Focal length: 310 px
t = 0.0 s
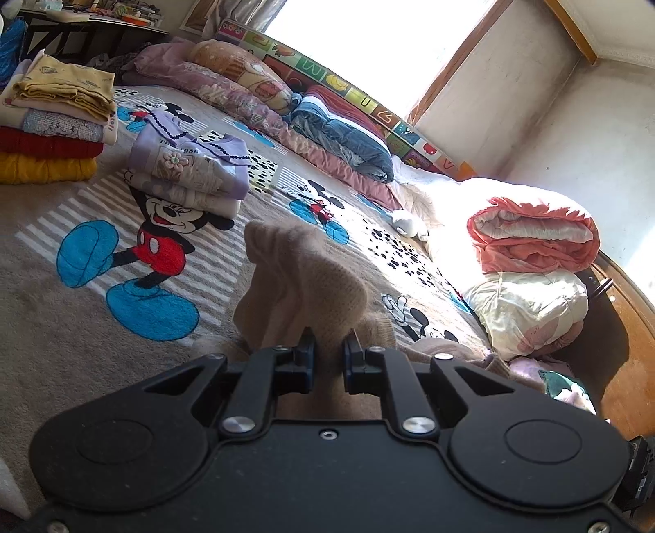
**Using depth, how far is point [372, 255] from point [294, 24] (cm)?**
144.1

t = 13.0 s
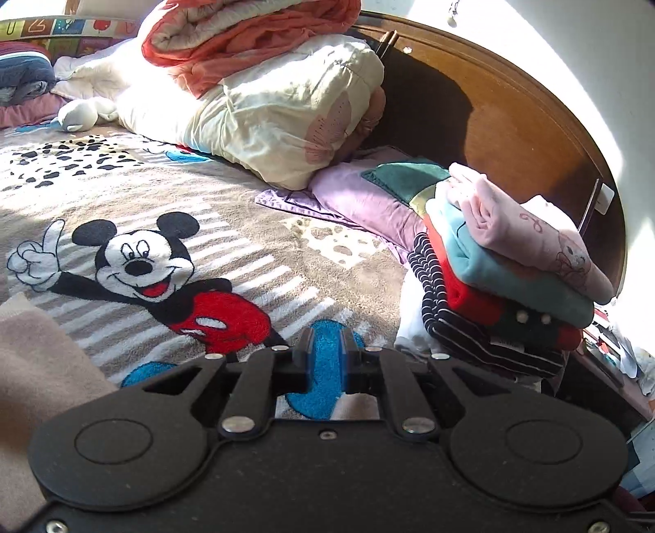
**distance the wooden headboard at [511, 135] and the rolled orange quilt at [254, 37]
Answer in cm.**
68.0

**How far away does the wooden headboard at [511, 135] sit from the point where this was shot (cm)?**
65.1

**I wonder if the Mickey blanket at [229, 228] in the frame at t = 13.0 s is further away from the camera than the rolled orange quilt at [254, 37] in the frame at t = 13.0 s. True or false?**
false

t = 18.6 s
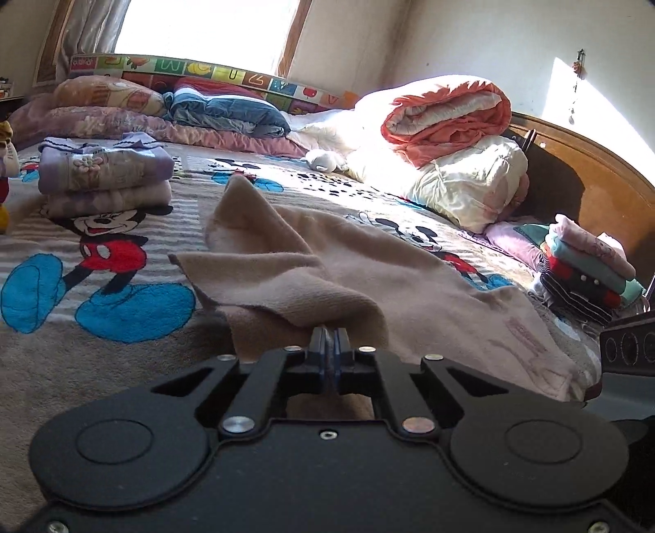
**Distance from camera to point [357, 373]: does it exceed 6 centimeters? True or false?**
true

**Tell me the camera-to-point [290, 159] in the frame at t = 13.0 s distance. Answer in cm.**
51.5

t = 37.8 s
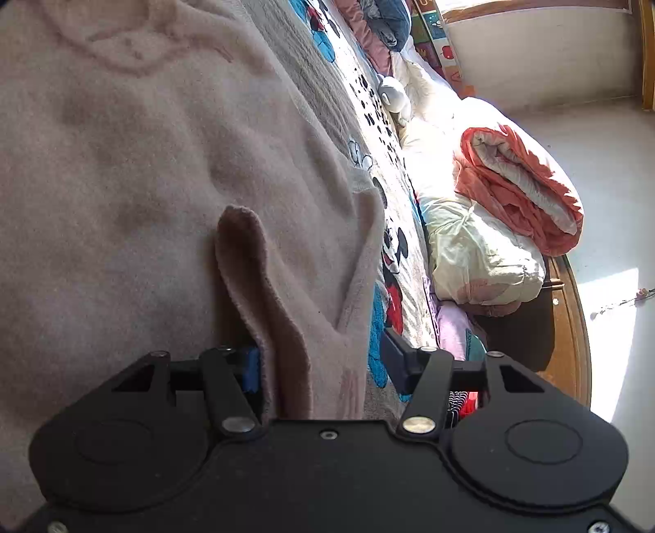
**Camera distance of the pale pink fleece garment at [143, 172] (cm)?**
11.4

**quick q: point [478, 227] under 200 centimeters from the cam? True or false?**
true

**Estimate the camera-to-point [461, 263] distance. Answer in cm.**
71.7

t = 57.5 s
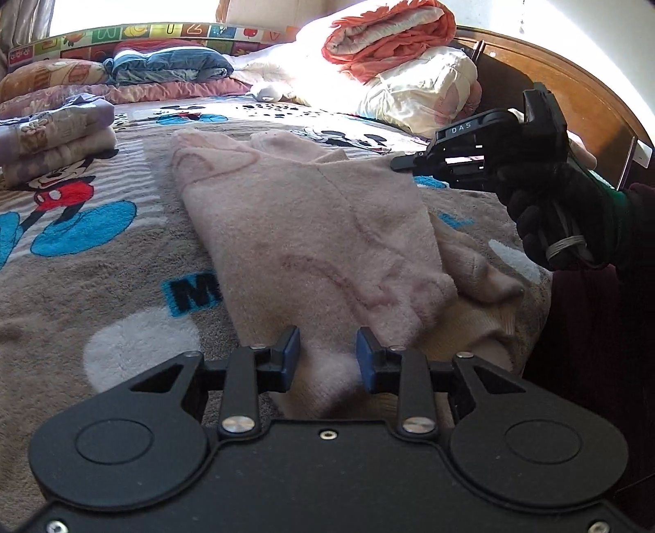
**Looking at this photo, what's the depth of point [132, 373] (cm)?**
12.2

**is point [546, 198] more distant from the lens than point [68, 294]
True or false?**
true

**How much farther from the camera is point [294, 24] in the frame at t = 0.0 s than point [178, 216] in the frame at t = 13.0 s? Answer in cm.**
95.8

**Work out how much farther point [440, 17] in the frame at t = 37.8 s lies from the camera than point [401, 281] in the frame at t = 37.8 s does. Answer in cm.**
57.7

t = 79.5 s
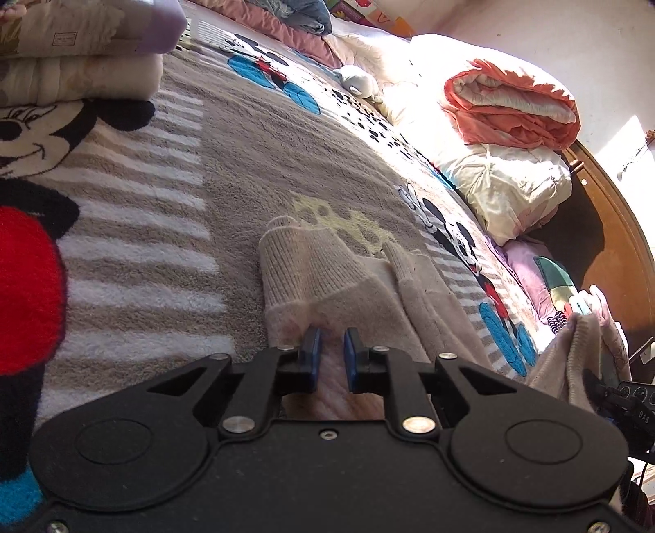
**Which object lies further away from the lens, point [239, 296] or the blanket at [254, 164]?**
blanket at [254, 164]

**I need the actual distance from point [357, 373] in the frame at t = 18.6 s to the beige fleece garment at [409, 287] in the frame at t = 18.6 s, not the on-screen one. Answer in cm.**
31.6

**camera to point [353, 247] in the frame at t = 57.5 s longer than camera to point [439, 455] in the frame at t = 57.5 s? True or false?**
true

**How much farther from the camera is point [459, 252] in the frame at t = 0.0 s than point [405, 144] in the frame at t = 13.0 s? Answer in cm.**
31.6

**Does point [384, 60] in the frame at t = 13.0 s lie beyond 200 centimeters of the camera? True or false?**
false

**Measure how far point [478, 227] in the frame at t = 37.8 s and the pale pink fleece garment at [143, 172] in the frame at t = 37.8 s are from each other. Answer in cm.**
79.0

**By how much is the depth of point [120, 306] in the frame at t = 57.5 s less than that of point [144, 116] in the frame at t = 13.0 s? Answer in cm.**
43.4

